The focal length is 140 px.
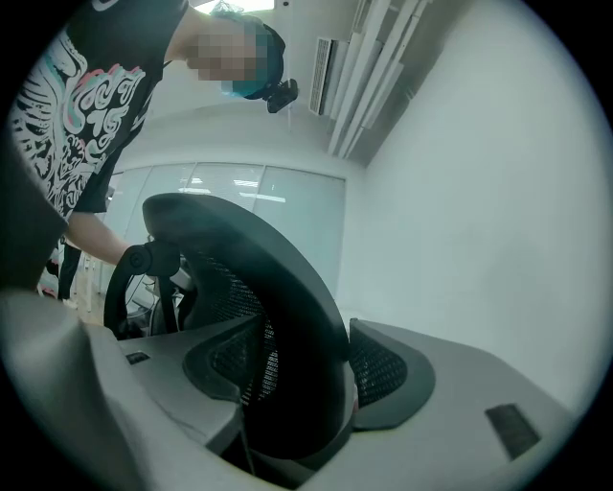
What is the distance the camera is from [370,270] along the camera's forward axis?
134.3cm

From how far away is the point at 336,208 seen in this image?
1.658 m

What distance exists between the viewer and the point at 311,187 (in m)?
1.664

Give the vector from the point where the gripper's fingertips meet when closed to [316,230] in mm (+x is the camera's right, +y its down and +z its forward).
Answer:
(115, -187, 1498)

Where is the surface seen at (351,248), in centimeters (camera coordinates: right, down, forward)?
(50.4, 7.2, 160.6)

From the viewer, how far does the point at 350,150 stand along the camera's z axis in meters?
1.560

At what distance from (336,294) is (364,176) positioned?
1.524 metres

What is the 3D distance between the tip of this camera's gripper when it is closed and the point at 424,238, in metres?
0.948

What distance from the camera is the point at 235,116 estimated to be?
172.5 cm

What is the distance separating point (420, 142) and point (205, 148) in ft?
8.334

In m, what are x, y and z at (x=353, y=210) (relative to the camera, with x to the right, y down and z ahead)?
(0.566, -0.386, 1.671)

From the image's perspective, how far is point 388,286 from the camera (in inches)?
39.83

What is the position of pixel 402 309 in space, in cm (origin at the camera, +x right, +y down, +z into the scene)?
(62.8, 43.7, 79.7)

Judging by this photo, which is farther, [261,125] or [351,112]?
[261,125]

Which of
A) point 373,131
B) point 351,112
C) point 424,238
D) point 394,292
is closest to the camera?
point 424,238

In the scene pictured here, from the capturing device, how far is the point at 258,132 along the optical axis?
170.4cm

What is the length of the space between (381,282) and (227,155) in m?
2.327

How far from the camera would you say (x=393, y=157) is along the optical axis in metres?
1.106

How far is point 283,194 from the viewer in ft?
5.329

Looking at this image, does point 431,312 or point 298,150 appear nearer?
point 431,312

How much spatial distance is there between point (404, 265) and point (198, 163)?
261.6cm

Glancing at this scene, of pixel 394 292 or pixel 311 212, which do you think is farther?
pixel 311 212

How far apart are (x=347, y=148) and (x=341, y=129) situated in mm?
268

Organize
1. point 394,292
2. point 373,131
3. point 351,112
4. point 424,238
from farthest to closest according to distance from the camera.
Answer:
point 373,131 > point 351,112 > point 394,292 > point 424,238

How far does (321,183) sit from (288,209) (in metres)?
0.518

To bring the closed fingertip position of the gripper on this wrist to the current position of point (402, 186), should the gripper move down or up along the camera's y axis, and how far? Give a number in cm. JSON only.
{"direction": "up", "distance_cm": 49.5}

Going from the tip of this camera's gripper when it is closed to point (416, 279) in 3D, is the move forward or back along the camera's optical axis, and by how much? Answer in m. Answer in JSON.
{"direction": "forward", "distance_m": 0.636}
